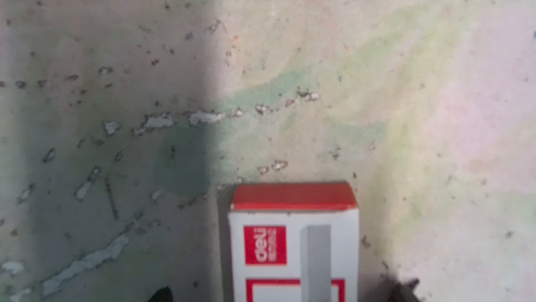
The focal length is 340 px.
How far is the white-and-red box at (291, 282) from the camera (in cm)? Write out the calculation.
True size ≈ 3.0 cm
Opposite edges: (232, 282), (356, 282)
Size in pixels = 356 - 232 = 124 px
Distance from the camera = focal length * true size / size in pixels = 340 * 3.0 / 124 = 8.2 cm
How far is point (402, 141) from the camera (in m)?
0.09
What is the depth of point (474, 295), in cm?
9.6
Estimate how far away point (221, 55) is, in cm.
8.7
